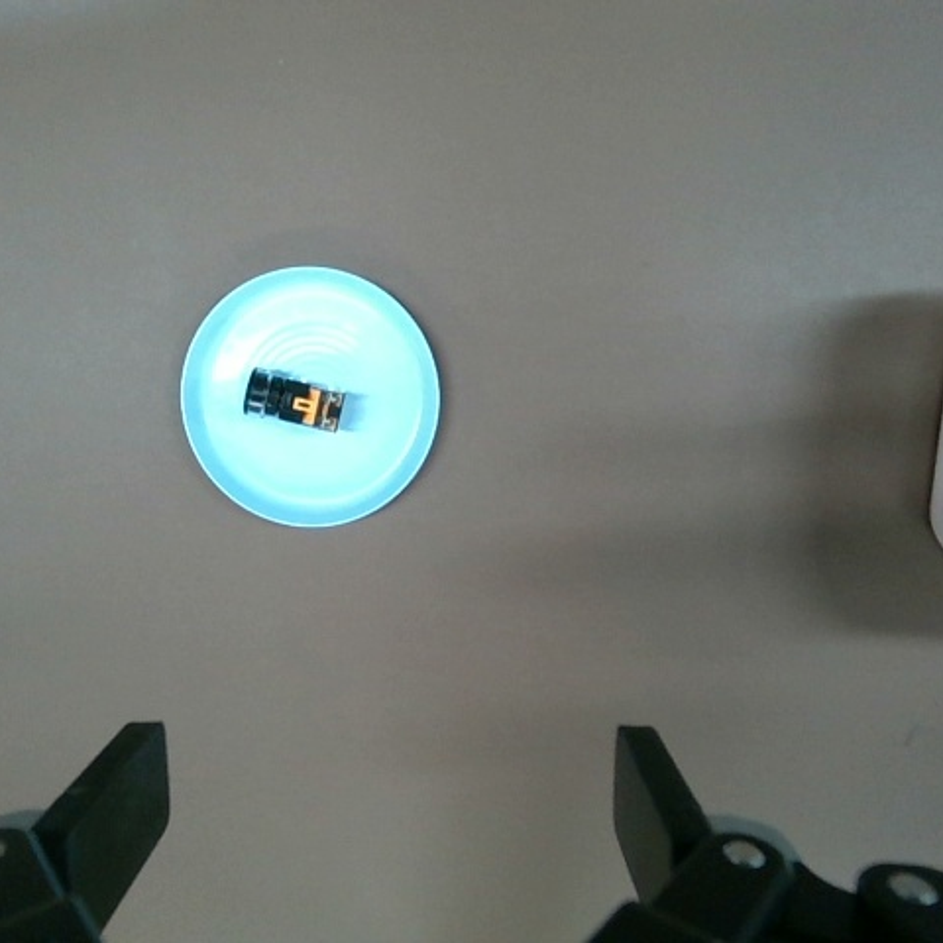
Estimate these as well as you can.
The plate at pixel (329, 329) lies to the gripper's left.
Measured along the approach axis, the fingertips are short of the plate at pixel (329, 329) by 397 millimeters.
